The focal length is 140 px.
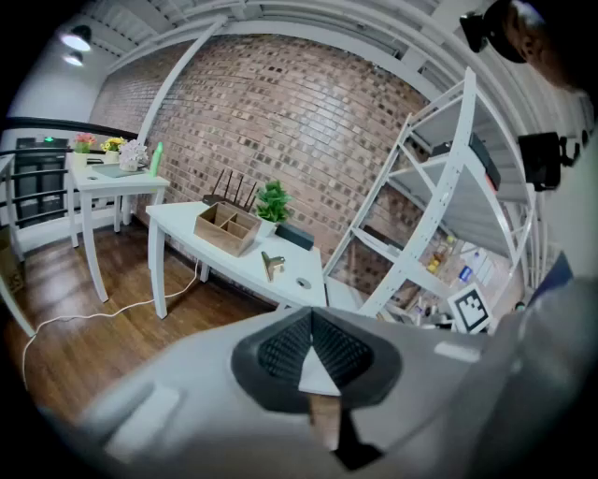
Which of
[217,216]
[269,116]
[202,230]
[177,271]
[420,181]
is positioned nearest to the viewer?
[202,230]

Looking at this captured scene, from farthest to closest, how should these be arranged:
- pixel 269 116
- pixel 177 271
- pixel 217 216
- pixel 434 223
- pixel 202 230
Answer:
pixel 177 271, pixel 269 116, pixel 217 216, pixel 202 230, pixel 434 223

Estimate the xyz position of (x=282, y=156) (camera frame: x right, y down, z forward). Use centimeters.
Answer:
(-13.3, -55.1, 85.8)

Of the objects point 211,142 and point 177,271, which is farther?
point 177,271

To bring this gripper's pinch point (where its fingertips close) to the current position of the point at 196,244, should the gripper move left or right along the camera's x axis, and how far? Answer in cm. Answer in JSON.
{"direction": "left", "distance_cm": 35.6}

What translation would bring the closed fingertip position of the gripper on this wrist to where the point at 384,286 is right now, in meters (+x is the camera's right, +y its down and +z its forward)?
(0.244, 0.094, 0.277)

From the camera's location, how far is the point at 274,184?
0.60 metres

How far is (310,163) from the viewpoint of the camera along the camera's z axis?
33.82 inches

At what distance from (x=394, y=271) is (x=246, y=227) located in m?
0.54

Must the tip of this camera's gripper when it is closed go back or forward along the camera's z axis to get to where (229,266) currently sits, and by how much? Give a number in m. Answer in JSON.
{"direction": "forward", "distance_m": 0.302}

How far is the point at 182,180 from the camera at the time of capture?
0.93 m

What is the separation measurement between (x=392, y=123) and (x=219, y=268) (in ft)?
4.36

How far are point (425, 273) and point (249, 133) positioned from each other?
1235 mm

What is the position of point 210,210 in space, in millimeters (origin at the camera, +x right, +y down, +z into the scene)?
(-345, -109, 469)

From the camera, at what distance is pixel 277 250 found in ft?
2.19

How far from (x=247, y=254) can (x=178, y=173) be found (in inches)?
44.39

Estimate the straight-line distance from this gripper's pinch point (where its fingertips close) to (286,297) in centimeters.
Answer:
35.3

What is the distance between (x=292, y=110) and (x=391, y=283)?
3.728 ft

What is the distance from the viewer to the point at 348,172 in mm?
857

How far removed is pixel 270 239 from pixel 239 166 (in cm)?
61.1

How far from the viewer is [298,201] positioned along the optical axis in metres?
0.93

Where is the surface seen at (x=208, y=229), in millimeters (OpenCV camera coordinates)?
(-315, -32, 423)

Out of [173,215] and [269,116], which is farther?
[269,116]

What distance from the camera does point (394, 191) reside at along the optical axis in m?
0.85

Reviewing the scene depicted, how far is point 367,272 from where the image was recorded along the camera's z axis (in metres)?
1.02

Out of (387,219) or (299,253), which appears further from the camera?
(387,219)

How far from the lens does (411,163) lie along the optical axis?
0.79 metres
